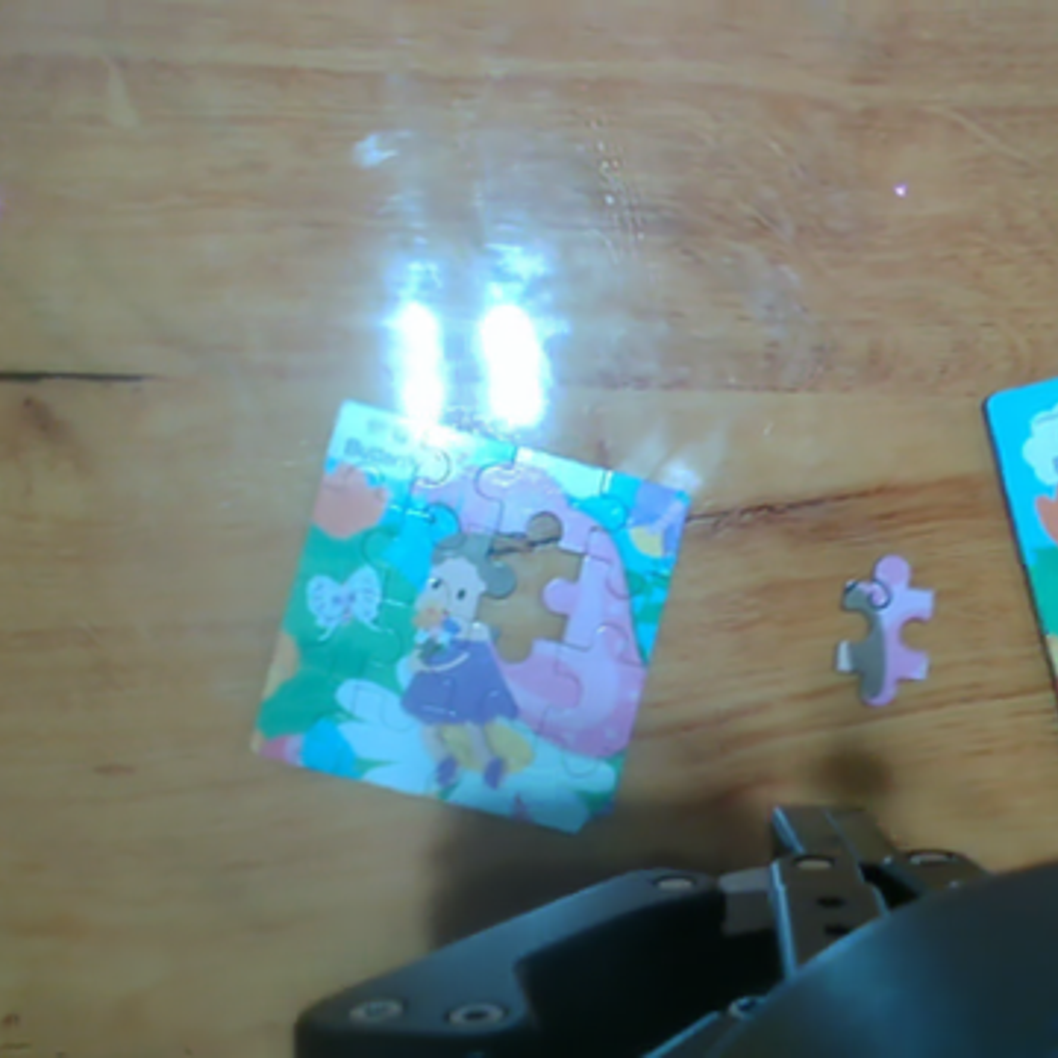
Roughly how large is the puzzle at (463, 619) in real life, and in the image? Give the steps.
True span ≈ 12.1 cm
Opposite edges: (296, 576), (649, 668)
Span in pixels = √((649 - 296)² + (668 - 576)²) = 365 px
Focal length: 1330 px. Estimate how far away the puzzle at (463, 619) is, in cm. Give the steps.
Depth = focal length × true span / span in pixels = 1330 × 12.1 / 365 = 44.1 cm
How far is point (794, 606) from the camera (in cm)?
45.5
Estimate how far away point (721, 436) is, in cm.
45.3
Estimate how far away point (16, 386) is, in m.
0.433
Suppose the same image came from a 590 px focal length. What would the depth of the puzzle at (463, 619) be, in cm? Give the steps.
Depth = focal length × true span / span in pixels = 590 × 12.1 / 365 = 19.6 cm
